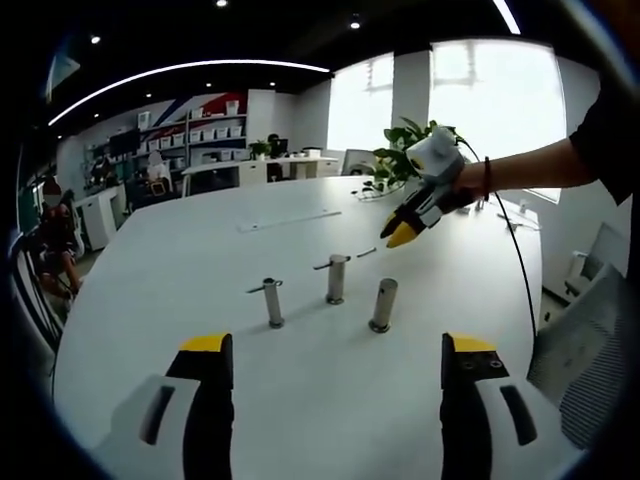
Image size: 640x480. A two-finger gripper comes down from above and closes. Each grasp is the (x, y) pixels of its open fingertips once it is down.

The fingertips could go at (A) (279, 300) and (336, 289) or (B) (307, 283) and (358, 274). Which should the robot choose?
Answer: B

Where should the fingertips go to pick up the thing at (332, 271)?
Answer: [[324, 273], [347, 285]]

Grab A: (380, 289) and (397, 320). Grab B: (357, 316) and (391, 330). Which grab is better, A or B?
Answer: A

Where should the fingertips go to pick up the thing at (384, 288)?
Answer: [[368, 299], [400, 310]]

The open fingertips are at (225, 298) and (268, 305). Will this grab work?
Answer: No

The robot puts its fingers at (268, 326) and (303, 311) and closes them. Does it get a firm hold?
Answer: No

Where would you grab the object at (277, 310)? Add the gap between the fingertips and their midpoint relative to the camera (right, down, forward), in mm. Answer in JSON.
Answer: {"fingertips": [[256, 295], [288, 310]], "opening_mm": 46, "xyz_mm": [-66, 65, 221]}

